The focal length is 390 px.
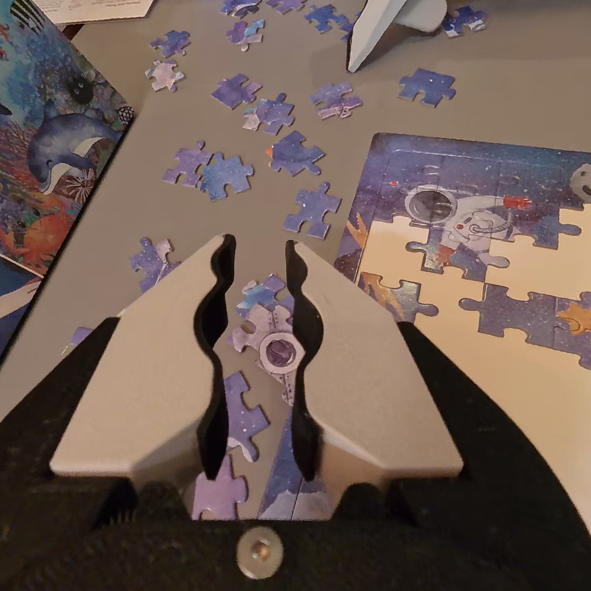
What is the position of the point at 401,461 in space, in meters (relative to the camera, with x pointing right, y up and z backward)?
(0.017, -0.027, -0.067)

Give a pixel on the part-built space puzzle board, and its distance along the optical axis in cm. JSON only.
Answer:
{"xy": [522, 313], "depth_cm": 20.1}

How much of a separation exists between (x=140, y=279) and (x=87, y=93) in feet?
0.473

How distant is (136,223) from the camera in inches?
9.91

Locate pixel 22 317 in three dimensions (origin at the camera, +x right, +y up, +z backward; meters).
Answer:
(-0.167, -0.013, -0.229)

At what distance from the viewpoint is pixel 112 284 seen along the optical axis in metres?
0.233

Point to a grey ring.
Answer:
(275, 347)

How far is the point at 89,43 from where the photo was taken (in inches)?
13.82

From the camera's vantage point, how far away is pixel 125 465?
6.3 centimetres

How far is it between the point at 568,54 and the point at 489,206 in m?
0.142

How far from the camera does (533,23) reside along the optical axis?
0.959ft

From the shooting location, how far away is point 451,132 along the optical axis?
25.6 cm

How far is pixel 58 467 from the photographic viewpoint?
0.062m

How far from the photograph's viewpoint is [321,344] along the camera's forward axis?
0.090m

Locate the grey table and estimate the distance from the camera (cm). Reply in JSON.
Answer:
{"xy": [112, 296], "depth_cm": 22.9}
